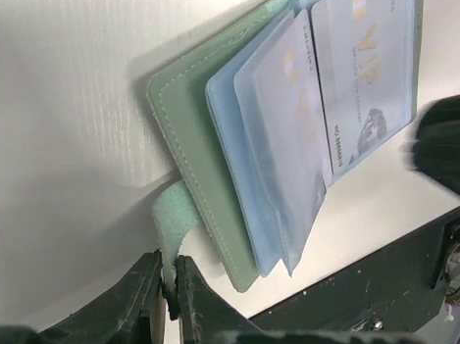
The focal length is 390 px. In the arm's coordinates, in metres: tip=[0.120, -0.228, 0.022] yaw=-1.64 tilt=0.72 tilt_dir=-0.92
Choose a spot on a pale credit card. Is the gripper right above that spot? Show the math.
Pale credit card: pixel (364, 18)
Spot straight below the gripper: (153, 245)
Error right in the image ≈ 0.103 m
Error up in the image ≈ 0.086 m
Image right, in the arm's axes = (cos(yaw), sin(yaw)) = (cos(-1.64), sin(-1.64)) = (-0.069, -0.998)
Image up, in the arm's axes = (-sin(yaw), cos(yaw)) = (0.998, -0.069)
Move = error right × image right + error up × image up = 0.103 × (-0.069, -0.998) + 0.086 × (0.998, -0.069) = (0.079, -0.109) m
New position = tip + move = (0.120, -0.228) + (0.079, -0.109) = (0.199, -0.337) m
Distance to move = √(0.079² + (-0.109)²) = 0.135 m
Lined up (within 0.02 m)? 0.135 ≥ 0.02, so no
